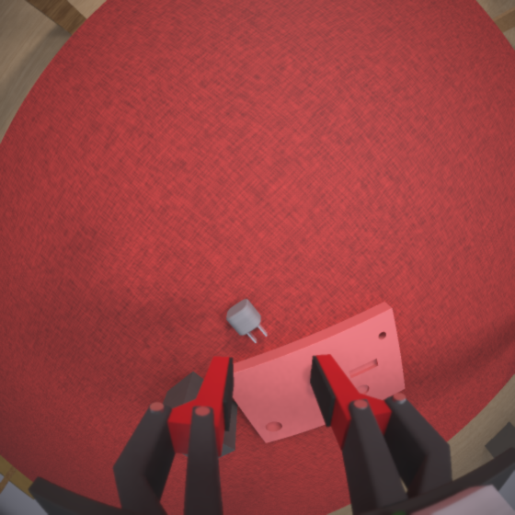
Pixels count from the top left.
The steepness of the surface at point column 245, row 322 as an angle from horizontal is 2 deg.
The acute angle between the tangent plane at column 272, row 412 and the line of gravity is 90 deg.
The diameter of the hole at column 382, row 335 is 1.0cm.
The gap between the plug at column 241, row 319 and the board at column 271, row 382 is 2.4cm.
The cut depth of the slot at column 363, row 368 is 0.5cm.
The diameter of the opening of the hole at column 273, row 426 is 2.0cm.
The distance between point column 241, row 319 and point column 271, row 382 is 8.5cm.
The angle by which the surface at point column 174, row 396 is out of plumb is 0 deg.
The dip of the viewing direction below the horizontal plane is 77 deg.
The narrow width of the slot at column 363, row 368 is 1.2cm.
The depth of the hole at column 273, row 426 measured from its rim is 0.9cm.
